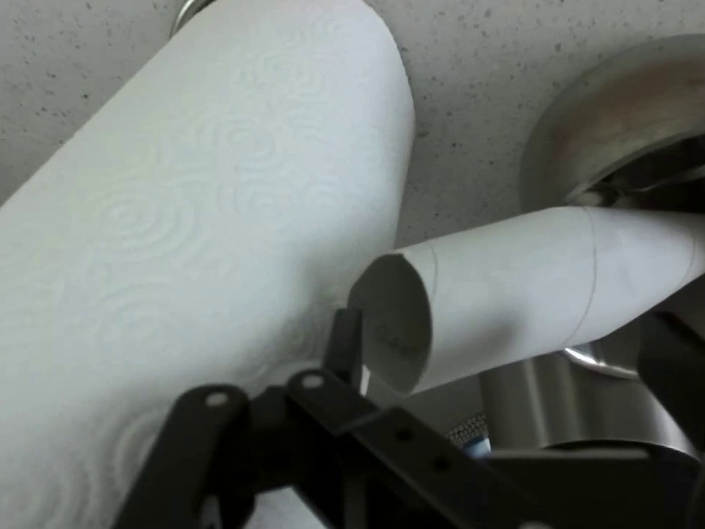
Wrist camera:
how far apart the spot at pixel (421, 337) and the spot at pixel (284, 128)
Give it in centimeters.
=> The spot at pixel (421, 337) and the spot at pixel (284, 128) are 9.0 centimeters apart.
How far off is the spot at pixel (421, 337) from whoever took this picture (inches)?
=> The distance from the camera to the spot at pixel (421, 337) is 5.9 inches.
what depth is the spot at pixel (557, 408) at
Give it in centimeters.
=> The depth of the spot at pixel (557, 408) is 32.2 centimeters.
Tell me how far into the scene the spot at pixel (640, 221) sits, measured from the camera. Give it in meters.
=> Relative to the camera, the spot at pixel (640, 221) sits at a depth of 0.234 meters.
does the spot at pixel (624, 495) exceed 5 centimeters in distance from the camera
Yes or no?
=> Yes
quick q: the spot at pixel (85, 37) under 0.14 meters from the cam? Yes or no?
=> No
